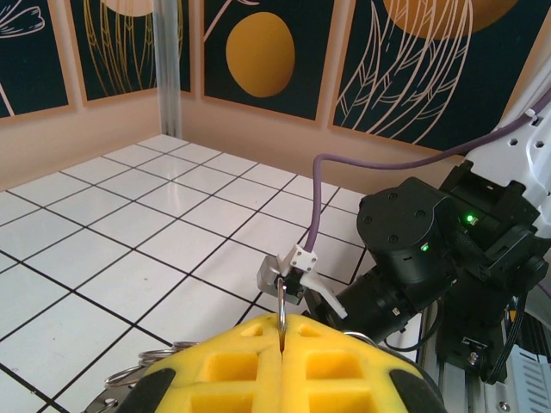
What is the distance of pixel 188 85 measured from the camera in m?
0.89

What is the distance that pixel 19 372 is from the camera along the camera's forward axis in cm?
32.5

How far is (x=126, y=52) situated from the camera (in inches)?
30.28

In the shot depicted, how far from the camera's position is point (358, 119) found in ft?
2.40

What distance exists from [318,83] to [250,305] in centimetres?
51.4

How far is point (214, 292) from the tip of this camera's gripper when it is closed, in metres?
0.36

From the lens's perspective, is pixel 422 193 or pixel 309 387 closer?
pixel 309 387

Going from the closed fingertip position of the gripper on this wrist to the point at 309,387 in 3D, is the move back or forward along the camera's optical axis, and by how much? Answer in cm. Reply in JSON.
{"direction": "back", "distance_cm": 3.5}

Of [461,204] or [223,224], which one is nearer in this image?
[461,204]

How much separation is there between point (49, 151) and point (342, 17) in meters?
0.64

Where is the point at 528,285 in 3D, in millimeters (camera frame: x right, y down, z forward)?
(268, 81, 356)

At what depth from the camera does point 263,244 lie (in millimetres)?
537

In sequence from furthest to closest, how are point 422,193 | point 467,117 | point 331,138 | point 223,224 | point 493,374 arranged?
point 331,138
point 467,117
point 223,224
point 493,374
point 422,193

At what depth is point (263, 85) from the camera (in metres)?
0.80

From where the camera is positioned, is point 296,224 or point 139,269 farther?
point 296,224

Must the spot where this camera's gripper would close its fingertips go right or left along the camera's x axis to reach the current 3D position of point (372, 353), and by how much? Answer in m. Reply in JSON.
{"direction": "right", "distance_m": 0.019}

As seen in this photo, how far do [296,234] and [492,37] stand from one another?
47.1 cm

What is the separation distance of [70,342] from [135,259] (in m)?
0.14

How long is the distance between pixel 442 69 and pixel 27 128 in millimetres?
778

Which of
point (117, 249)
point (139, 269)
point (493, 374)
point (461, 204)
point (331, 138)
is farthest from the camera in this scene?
point (331, 138)

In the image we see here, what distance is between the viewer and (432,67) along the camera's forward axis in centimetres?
62.9

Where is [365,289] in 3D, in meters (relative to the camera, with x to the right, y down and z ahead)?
(0.080, 0.071, 0.299)

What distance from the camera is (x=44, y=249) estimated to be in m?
0.48

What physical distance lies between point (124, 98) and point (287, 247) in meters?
0.56

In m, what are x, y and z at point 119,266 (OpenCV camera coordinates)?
(-0.211, 0.079, 0.462)

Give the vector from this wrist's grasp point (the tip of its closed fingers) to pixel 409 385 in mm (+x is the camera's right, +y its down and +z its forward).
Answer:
(22, -3, -35)

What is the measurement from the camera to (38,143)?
65.3cm
